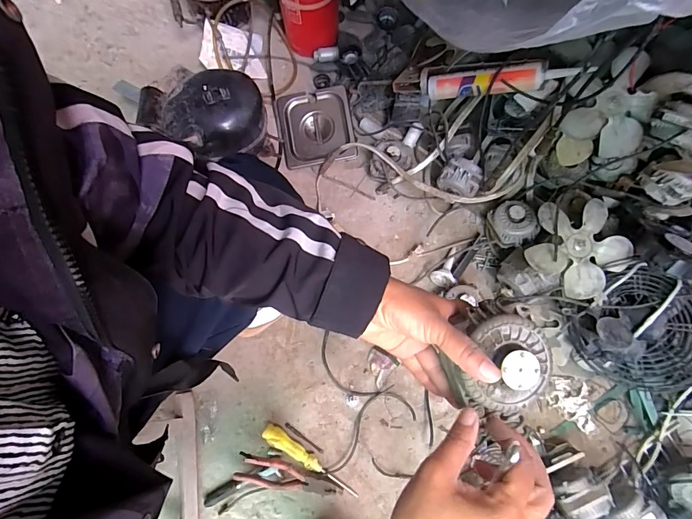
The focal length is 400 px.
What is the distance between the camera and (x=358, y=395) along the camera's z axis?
771 mm

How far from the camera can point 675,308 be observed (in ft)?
2.366

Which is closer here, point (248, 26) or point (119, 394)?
point (119, 394)

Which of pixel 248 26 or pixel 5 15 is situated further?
pixel 248 26

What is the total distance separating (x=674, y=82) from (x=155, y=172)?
31.60 inches

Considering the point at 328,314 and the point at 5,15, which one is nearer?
the point at 5,15

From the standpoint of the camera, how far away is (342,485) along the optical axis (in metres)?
0.724

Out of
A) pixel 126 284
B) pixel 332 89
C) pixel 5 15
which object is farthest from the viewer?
pixel 332 89

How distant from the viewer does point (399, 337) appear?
37.1cm

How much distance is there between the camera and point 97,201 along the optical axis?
0.814 ft

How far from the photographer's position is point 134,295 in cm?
22.6

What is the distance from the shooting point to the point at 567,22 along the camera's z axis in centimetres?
31.3

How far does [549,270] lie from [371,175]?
1.309 ft

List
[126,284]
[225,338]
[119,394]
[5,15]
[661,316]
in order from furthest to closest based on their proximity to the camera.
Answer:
[661,316] → [225,338] → [119,394] → [126,284] → [5,15]

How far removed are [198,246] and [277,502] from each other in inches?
23.92

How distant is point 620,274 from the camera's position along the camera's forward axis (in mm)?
736

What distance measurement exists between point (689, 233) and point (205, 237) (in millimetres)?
847

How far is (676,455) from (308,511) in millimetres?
678

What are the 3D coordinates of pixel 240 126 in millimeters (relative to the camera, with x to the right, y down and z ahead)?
(-188, -238, 718)

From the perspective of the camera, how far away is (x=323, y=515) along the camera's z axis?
71.6 cm

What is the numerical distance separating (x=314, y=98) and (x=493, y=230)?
488mm

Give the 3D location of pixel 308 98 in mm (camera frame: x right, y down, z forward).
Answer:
(-84, -364, 904)

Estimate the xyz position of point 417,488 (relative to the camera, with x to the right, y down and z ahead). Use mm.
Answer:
(52, 167, 291)
